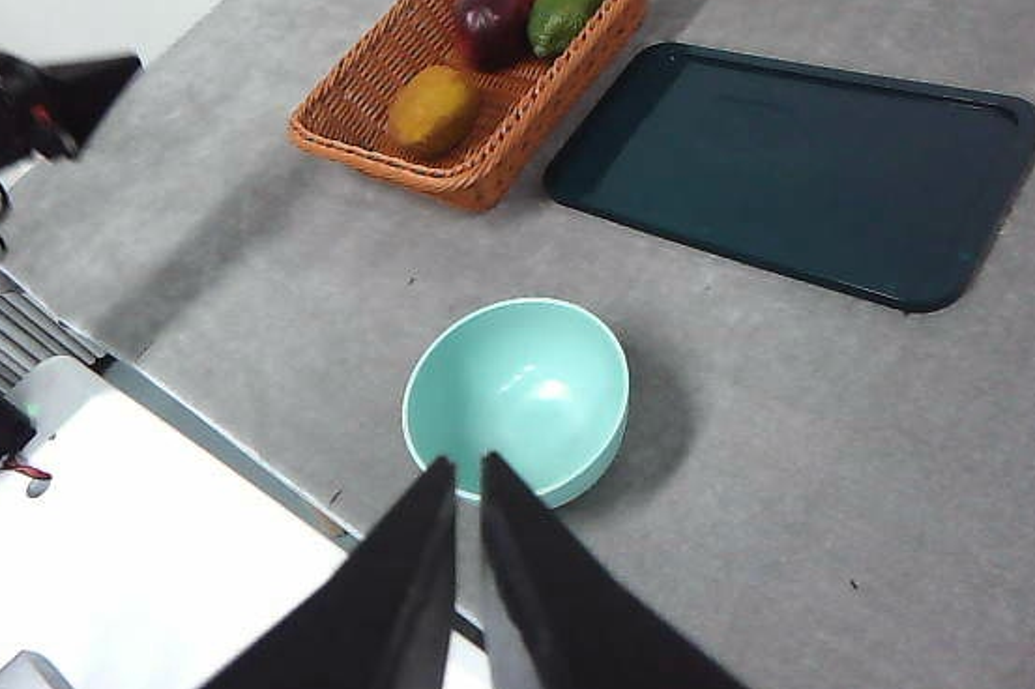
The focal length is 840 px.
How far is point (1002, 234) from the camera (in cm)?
45.4
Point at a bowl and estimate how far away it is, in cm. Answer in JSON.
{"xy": [515, 395], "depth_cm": 48.2}
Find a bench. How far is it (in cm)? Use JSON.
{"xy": [826, 395], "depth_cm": 43.2}
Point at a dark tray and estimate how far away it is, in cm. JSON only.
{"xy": [794, 173], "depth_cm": 52.0}
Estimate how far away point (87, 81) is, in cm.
50.2
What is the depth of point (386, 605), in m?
0.082
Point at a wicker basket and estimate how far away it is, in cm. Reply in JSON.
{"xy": [487, 152], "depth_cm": 54.1}
